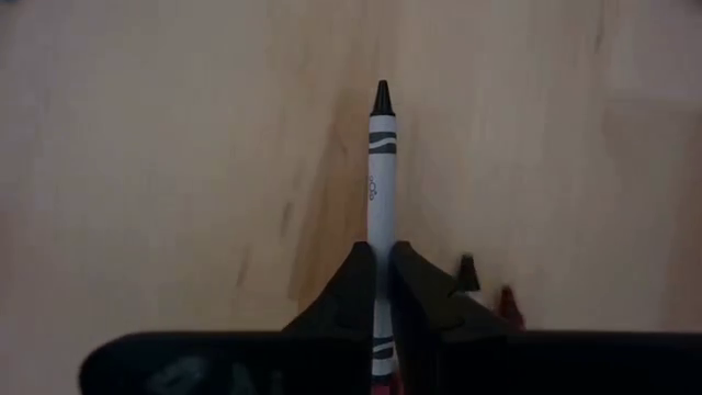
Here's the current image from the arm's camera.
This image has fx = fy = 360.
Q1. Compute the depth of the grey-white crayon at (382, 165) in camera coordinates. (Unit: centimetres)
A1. 10.1

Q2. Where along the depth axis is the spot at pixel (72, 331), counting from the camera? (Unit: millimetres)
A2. 113

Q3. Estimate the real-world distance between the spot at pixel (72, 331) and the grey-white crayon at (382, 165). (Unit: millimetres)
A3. 112

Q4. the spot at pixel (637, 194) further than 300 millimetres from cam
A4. no

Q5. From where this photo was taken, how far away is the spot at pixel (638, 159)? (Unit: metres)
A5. 0.125

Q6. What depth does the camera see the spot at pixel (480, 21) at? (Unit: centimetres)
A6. 12.5

